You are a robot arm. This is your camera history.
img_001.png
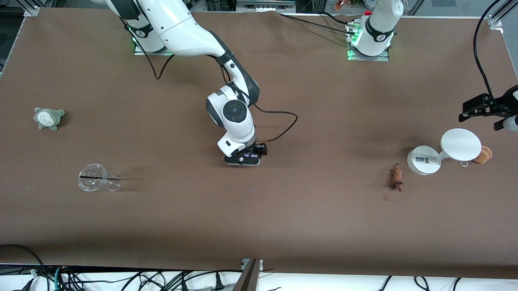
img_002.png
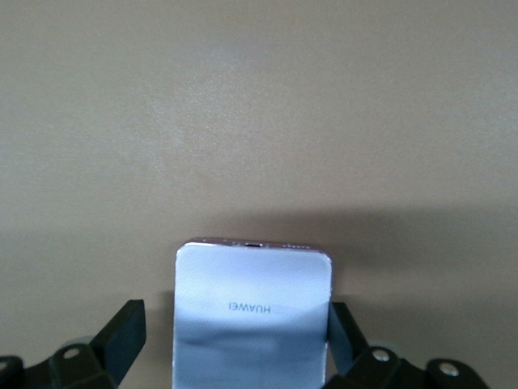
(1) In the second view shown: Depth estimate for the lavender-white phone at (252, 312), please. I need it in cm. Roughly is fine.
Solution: ~14 cm.
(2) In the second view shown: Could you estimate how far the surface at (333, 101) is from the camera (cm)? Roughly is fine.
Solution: ~16 cm.
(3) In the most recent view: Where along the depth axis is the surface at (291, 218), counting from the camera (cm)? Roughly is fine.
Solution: ~16 cm.
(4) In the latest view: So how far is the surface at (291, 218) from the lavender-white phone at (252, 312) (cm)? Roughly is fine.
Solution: ~5 cm.
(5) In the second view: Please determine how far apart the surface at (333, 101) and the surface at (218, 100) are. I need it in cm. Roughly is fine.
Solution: ~6 cm.
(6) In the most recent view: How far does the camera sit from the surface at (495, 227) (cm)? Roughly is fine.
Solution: ~15 cm.
